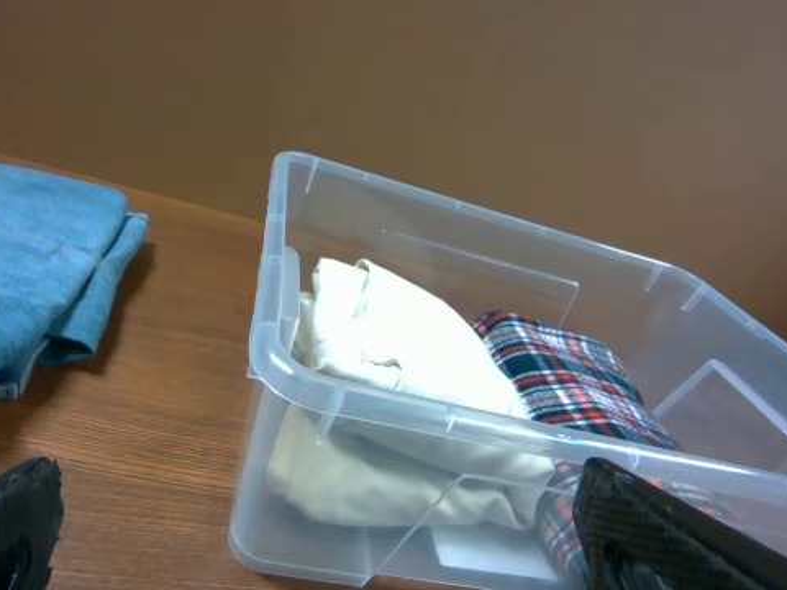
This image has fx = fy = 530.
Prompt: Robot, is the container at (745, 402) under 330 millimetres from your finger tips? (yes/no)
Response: No.

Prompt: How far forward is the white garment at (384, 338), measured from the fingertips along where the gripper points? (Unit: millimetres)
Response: Depth-wise, along the approach, the white garment at (384, 338) lies in front of the fingers by 219 millimetres.

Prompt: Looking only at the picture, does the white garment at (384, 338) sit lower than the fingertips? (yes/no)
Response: No.

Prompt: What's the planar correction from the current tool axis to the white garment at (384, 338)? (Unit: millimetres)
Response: The in-plane displacement from the gripper axis to the white garment at (384, 338) amounts to 39 millimetres to the right and 99 millimetres down.

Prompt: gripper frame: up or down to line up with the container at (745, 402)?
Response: To aim directly at the container at (745, 402), the end effector must shift, in its own frame, down.

